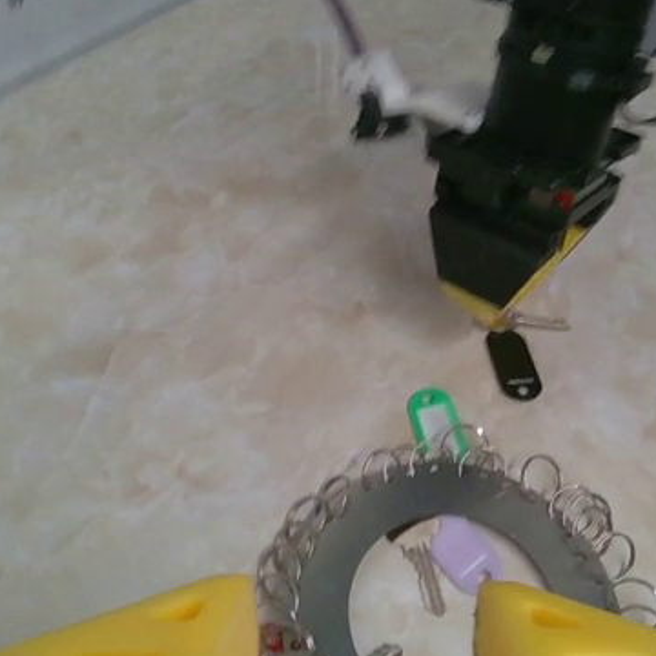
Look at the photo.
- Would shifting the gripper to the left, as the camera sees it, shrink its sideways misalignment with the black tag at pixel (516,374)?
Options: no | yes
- no
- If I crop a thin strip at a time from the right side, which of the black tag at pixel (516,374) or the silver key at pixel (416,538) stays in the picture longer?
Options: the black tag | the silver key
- the silver key
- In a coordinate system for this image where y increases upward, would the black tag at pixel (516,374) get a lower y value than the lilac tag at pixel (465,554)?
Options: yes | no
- no
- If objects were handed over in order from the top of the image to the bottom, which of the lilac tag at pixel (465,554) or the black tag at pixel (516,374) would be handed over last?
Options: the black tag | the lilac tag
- the lilac tag
